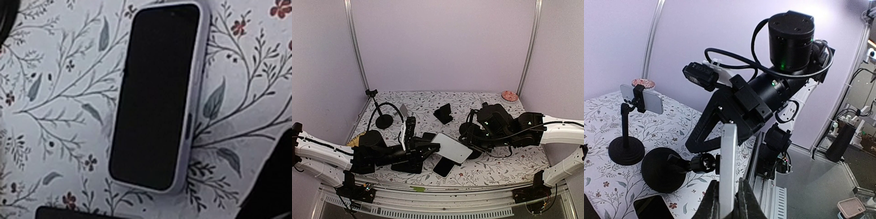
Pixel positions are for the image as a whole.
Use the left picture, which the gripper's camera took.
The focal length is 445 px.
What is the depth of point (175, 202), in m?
0.337
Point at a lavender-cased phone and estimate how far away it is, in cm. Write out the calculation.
Position in the image: (158, 93)
Opposite edges: (142, 189), (177, 1)
Size in the image = sqrt((177 - 142)**2 + (189 - 1)**2) = 191 px
True size ~ 15.0 cm
Depth = focal length * true size / size in the image = 445 * 15.0 / 191 = 34.9 cm
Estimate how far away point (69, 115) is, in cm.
42.1
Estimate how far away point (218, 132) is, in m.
0.317
